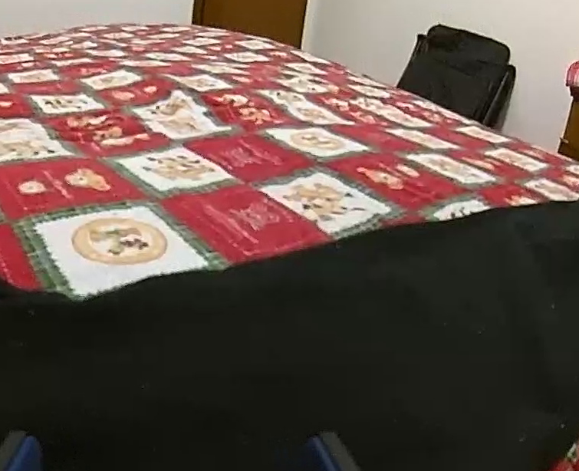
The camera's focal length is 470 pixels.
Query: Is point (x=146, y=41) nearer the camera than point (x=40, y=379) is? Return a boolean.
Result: false
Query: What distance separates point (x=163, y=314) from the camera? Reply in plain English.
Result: The camera sees point (x=163, y=314) at a depth of 16.3 centimeters.
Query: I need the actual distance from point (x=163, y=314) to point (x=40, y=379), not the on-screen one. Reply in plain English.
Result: Point (x=163, y=314) and point (x=40, y=379) sit about 5.4 centimeters from each other.
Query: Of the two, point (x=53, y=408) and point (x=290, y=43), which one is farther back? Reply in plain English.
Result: Measured from the camera, the farther of point (x=53, y=408) and point (x=290, y=43) is point (x=290, y=43).
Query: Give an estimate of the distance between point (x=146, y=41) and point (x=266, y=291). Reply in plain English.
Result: The segment joining point (x=146, y=41) and point (x=266, y=291) has a length of 112.9 centimeters.
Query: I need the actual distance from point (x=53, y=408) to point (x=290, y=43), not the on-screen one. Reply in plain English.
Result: The 3D distance between point (x=53, y=408) and point (x=290, y=43) comes to 332.0 centimeters.
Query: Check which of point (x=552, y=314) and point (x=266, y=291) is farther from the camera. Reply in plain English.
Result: Comparing how far point (x=552, y=314) and point (x=266, y=291) are from the camera, the farther is point (x=552, y=314).
